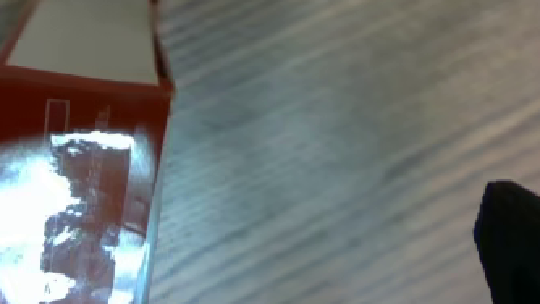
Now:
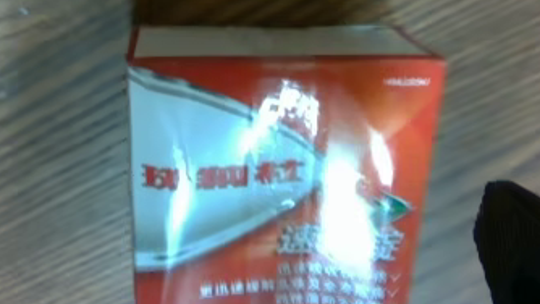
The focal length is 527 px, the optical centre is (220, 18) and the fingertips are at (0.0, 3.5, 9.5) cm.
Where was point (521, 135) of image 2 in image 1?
[521, 97]
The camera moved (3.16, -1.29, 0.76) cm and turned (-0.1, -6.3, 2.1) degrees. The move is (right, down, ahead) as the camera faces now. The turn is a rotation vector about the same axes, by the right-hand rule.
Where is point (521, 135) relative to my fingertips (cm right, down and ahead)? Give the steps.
Same point in image 1: (521, 97)
Lens distortion: small
Without the rotation = (521, 97) rotated by (0.1, 6.3, -2.1) degrees = (606, 89)
Disparity in x = 606 - 521 = 85 px
Pixels from centre = 606 - 220 = 386 px
Depth = (focal length × move right - pixels from centre × move ahead) / disparity = (527 × 3.16 - 386 × 0.76) / 85 = (1665.32 - 293.36) / 85 = 1371.96 / 85 = 16.1 cm
Right of the camera = (x - centre x) × depth / focal length = (521 - 220) × 16.1 / 527 = 9.2 cm
Down from the camera = (y - centre y) × depth / focal length = (135 - 18) × 16.1 / 527 = 3.6 cm
Offset = (right, down, depth) - fingertips = (9.2, 3.6, 16.1) - (0.0, 3.5, 9.5) = (9.2, 0.1, 6.6) cm
If I closed now, would that point be between the fingertips? no
